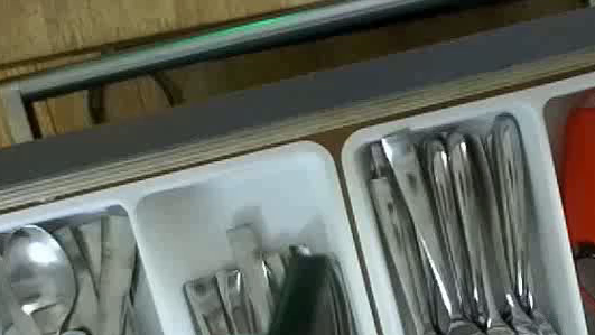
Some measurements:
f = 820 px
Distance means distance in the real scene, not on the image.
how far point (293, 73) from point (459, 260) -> 6.4 inches
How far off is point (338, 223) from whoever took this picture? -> 19.7 inches
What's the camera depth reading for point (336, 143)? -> 19.8 inches
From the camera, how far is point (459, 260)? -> 20.6 inches
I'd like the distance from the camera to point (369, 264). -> 19.8 inches
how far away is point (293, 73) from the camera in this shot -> 18.9 inches
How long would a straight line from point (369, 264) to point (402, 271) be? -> 1.3 inches
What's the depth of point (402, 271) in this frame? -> 20.7 inches
